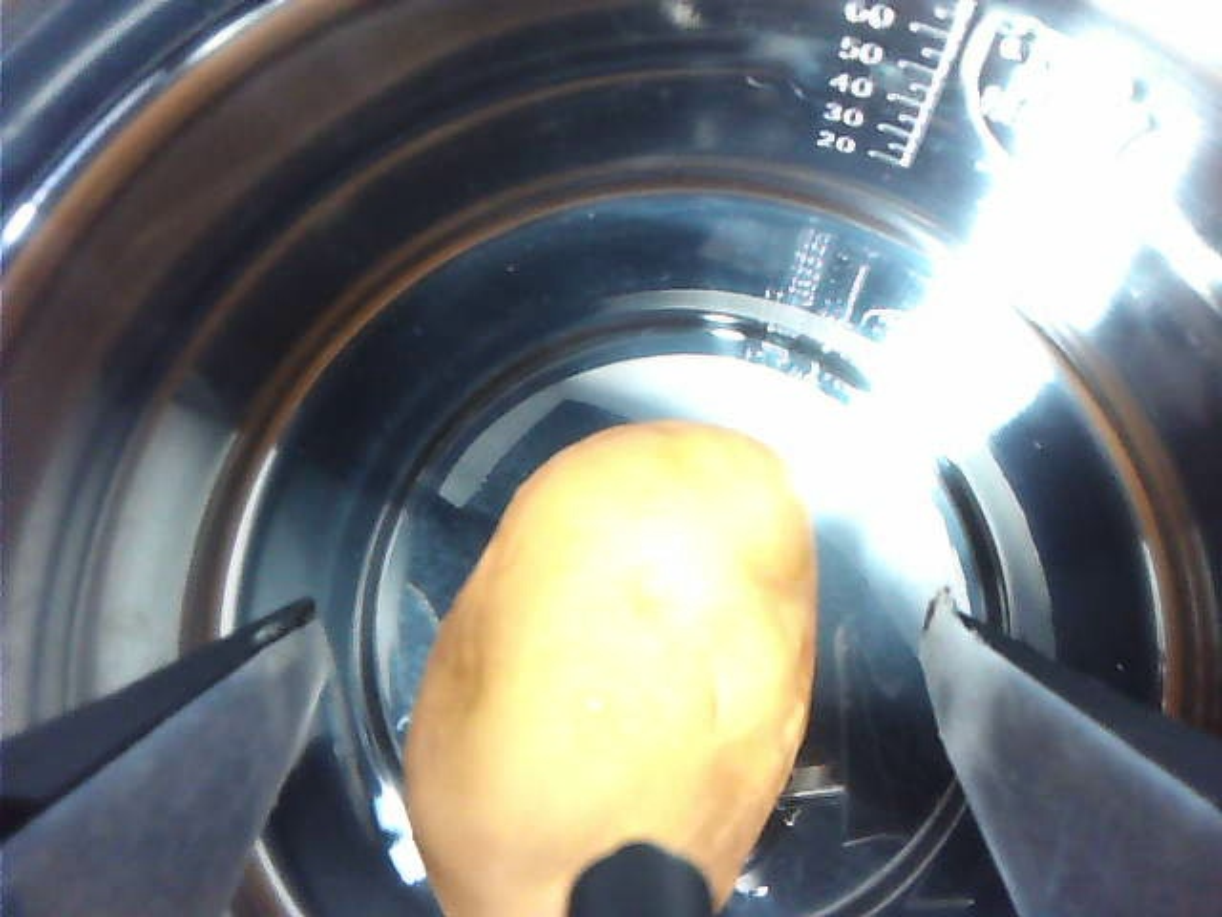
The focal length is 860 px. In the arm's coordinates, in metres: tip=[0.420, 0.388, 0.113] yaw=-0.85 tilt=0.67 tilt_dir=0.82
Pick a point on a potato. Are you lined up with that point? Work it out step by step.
Potato: at (621, 660)
Going straight down, the gripper lands at: (625, 622)
Offset right in the picture ≈ 0.000 m
Offset up in the picture ≈ -0.007 m
Picture right, in the arm's axes = (cos(yaw), sin(yaw)) = (cos(-0.85), sin(-0.85)) = (0.660, -0.751)
Picture up, in the arm's axes = (-sin(yaw), cos(yaw)) = (0.751, 0.660)
Move = offset right × picture right + offset up × picture up = 0.000 × (0.660, -0.751) + (-0.007) × (0.751, 0.660) = (-0.005, -0.005) m
Goal = tip + move = (0.420, 0.388) + (-0.005, -0.005) = (0.415, 0.383) m
Length of the move = √((-0.005)² + (-0.005)²) = 0.007 m
Lined up (within 0.02 m)? 0.007 < 0.02, so yes
